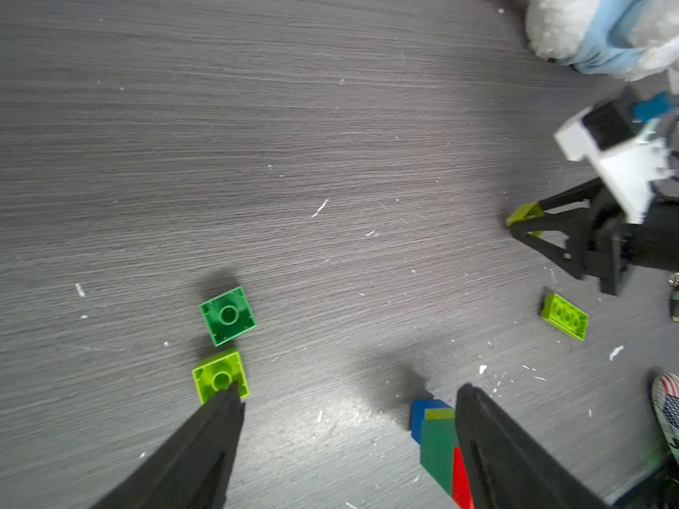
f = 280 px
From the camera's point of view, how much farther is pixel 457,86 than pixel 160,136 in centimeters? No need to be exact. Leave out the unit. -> 10
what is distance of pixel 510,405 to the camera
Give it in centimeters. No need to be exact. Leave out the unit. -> 32
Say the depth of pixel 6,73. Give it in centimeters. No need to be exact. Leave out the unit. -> 20
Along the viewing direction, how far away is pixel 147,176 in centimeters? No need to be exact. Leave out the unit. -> 22
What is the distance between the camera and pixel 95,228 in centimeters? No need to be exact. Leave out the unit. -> 21
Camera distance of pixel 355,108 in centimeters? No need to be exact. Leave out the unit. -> 28
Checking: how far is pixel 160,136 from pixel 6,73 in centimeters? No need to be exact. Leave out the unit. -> 10
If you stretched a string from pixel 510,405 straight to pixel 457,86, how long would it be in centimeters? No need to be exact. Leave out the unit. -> 35
